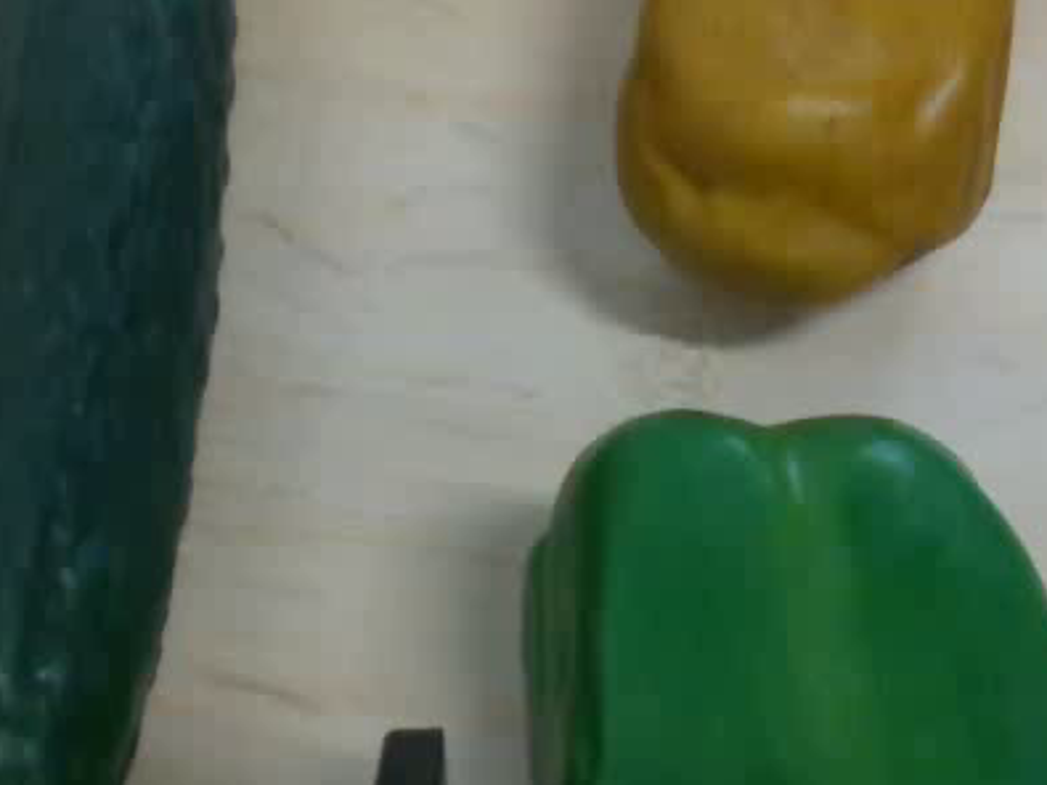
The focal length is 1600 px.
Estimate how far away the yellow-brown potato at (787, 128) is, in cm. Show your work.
Actual size ~ 5.2 cm
Endpoints: (618, 128), (997, 128)
Size in the image = 997 - 618 = 379 px
Distance from the camera = focal length * actual size / size in the image = 1600 * 5.2 / 379 = 22.0 cm
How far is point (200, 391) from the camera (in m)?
0.223
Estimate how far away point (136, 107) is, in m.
0.215
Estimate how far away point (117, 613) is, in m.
0.202
